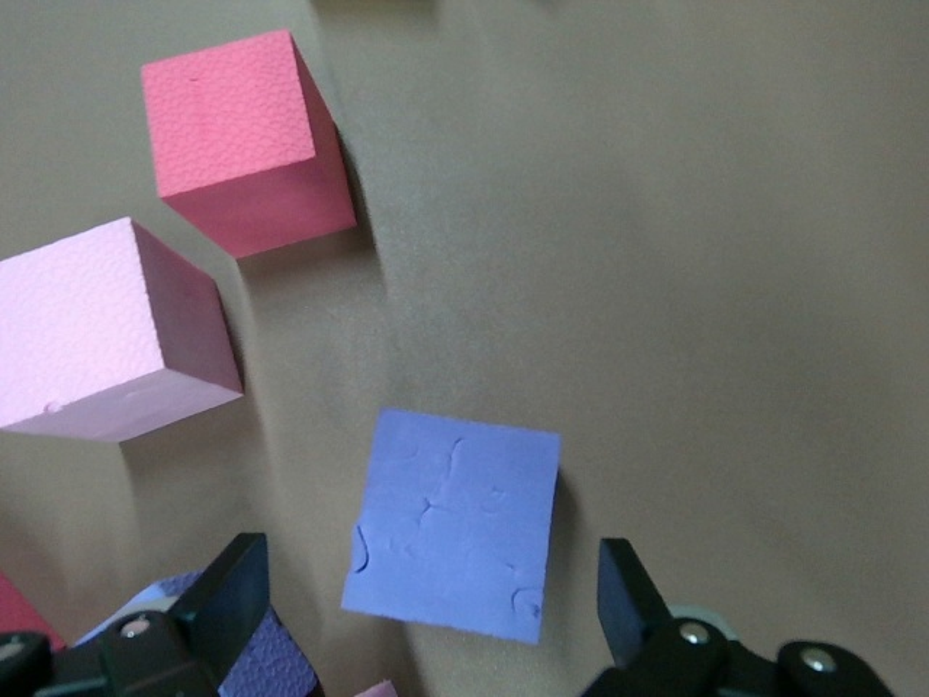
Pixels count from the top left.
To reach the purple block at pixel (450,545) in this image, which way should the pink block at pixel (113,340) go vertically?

down

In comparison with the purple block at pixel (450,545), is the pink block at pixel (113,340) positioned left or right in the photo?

left

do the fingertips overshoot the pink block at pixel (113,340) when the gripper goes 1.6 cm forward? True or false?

false

